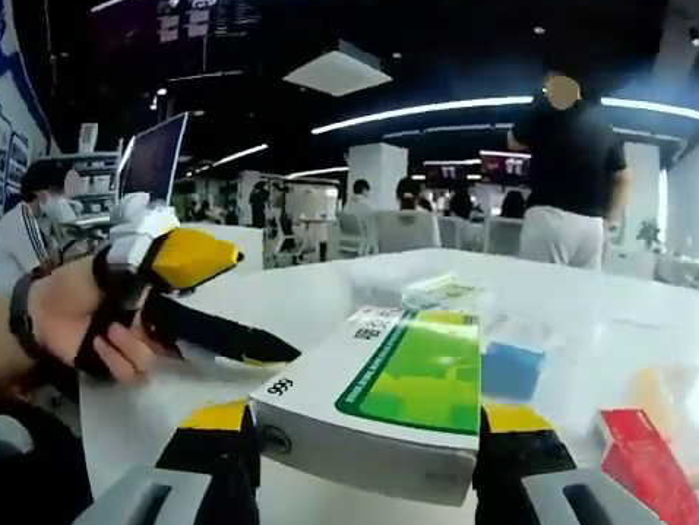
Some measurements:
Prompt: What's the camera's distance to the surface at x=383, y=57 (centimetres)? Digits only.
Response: 300.8

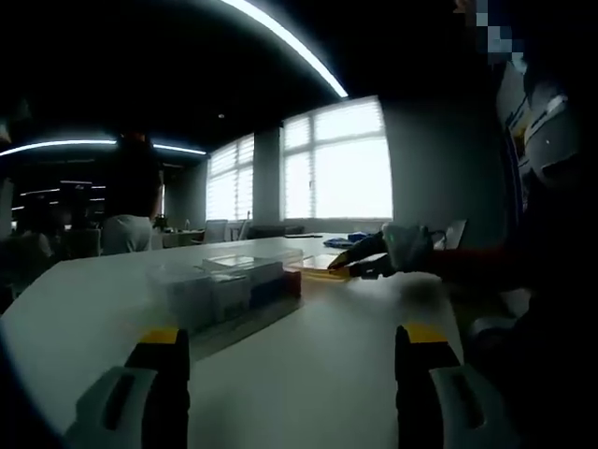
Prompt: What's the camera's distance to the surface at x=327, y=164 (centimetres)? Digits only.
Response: 258.3

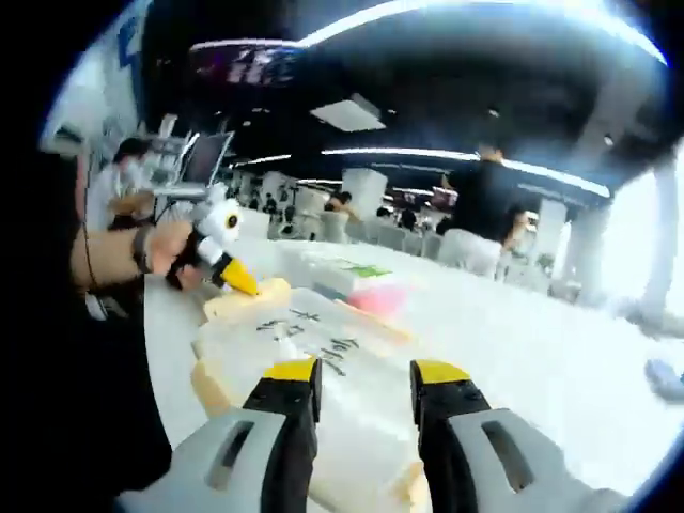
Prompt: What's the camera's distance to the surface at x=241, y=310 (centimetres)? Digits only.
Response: 22.7

